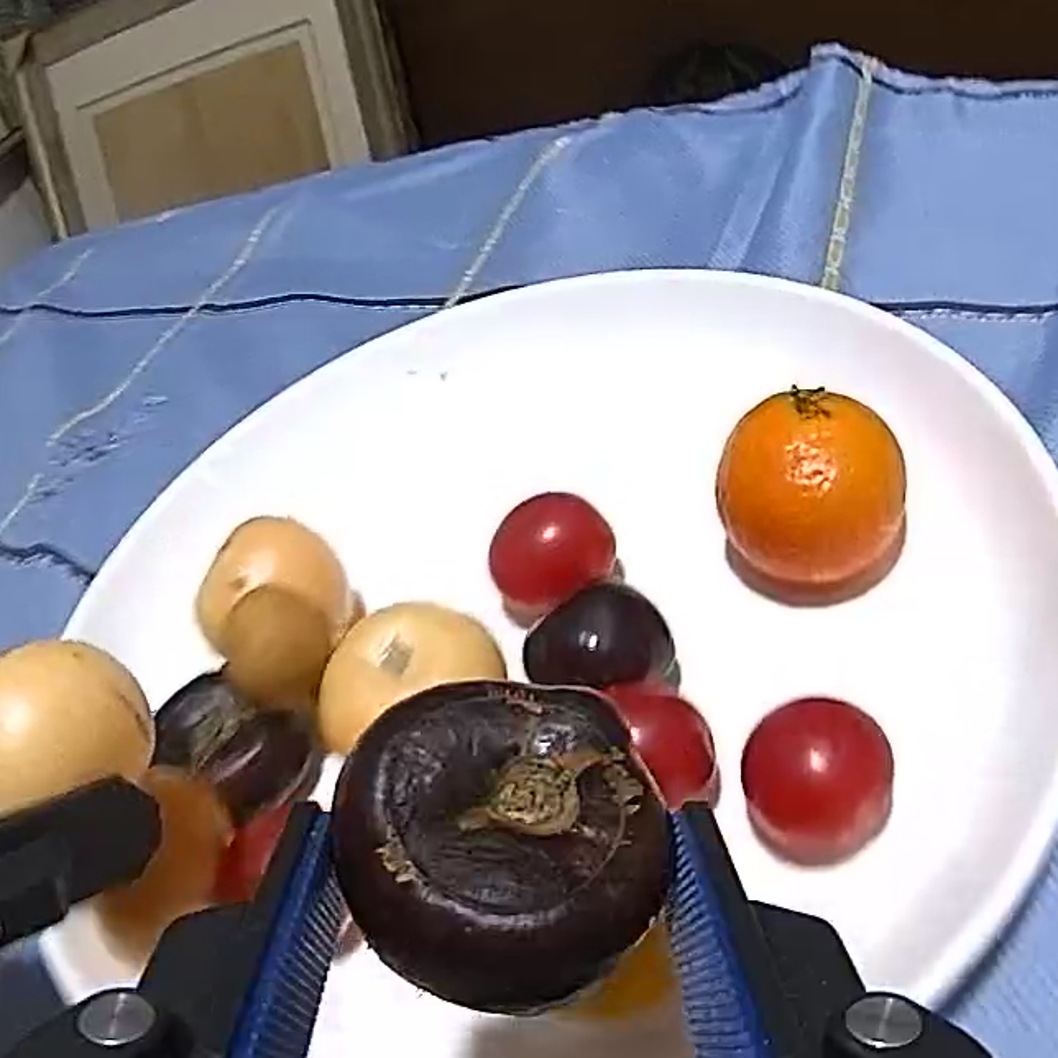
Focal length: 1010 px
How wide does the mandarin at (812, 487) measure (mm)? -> 43 mm
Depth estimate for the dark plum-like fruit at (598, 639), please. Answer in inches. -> 8.4 in
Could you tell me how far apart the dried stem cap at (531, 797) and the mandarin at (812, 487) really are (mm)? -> 128 mm
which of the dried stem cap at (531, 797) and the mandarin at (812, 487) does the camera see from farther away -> the mandarin
